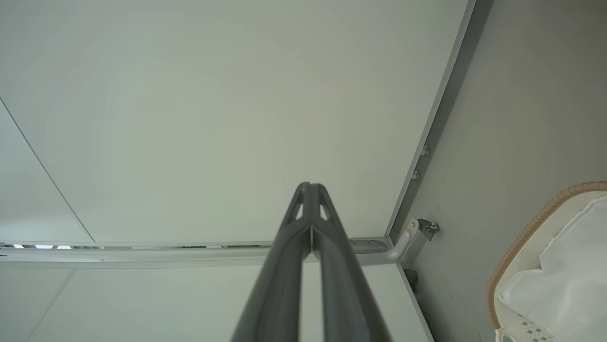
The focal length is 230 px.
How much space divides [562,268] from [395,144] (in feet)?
1.422

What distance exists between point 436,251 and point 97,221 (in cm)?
107.7

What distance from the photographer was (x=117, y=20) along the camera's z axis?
17.80 inches

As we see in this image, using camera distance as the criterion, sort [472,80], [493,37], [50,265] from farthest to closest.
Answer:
[50,265] → [472,80] → [493,37]

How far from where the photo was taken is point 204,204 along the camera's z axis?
2.408 feet

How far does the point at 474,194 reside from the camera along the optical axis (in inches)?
22.10

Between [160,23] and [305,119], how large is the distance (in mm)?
377

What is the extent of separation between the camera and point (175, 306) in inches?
25.04

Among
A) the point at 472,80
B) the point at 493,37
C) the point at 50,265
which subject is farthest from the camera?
the point at 50,265

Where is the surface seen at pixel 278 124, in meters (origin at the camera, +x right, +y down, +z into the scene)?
(-0.066, -0.121, 0.618)

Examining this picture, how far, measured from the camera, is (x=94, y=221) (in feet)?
2.399

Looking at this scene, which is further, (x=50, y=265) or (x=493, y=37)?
(x=50, y=265)

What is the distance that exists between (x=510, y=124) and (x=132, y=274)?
1.065 metres

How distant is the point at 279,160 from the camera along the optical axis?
67.8 centimetres

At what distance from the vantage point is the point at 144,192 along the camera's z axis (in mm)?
686

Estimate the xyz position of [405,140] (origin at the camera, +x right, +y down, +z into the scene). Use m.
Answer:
(0.293, -0.086, 0.668)

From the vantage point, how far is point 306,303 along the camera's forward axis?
2.218ft

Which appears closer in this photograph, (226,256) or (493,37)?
(493,37)

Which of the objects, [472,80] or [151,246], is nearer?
[472,80]

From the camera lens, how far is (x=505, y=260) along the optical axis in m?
0.339

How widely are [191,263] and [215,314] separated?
0.195 m

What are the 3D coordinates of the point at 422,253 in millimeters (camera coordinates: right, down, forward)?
(401, 280, 775)

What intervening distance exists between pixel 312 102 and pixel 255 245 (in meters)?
0.561
